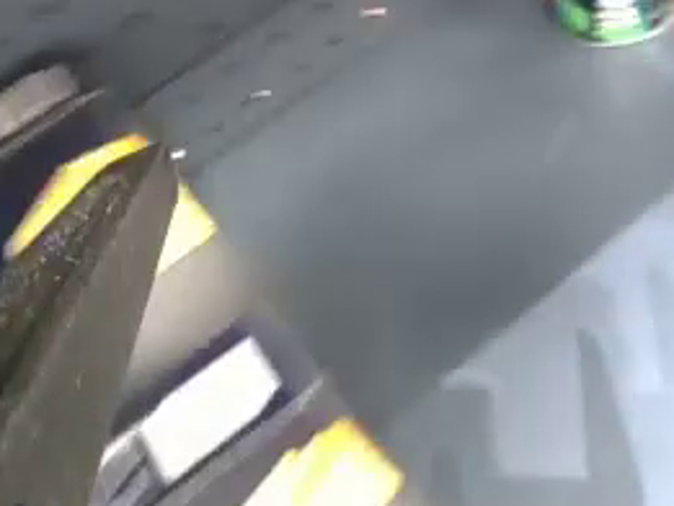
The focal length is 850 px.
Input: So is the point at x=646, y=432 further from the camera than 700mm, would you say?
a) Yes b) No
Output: b
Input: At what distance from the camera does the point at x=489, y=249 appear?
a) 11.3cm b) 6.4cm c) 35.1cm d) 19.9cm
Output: c
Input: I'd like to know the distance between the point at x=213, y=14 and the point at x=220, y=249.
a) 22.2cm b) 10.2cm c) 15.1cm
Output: b
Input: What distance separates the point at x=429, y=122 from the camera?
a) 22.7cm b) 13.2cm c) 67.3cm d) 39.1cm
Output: d
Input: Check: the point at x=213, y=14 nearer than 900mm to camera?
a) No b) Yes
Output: b
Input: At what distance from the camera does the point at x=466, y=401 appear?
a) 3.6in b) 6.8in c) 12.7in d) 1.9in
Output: c
